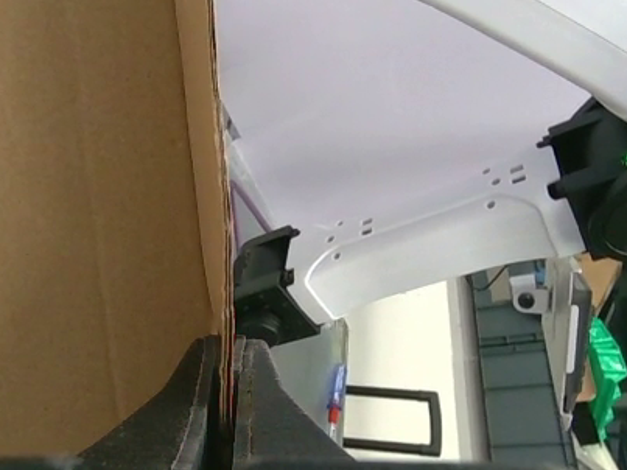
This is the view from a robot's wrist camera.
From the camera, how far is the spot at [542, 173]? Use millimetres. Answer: approximately 388 mm
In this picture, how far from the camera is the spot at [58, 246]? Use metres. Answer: approximately 0.144 m
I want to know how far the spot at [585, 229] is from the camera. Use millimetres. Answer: approximately 375 mm
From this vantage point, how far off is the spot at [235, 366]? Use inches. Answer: approximately 4.8 in
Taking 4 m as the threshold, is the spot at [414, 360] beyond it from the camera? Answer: no
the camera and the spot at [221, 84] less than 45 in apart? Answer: yes
